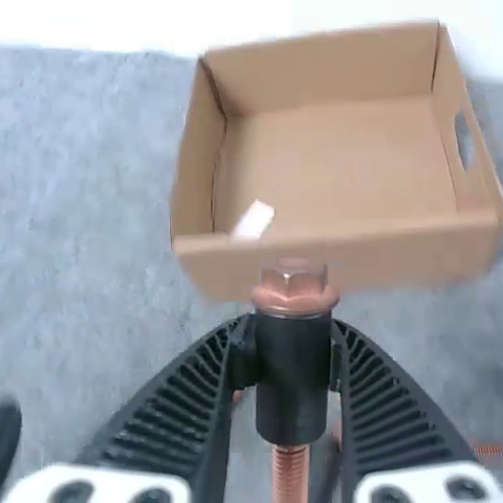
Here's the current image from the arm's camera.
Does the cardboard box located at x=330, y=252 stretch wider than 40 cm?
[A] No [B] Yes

[A] No

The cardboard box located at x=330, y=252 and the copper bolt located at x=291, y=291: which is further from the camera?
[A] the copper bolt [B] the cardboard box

[B] the cardboard box

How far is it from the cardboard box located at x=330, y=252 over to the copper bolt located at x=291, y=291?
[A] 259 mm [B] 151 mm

[B] 151 mm

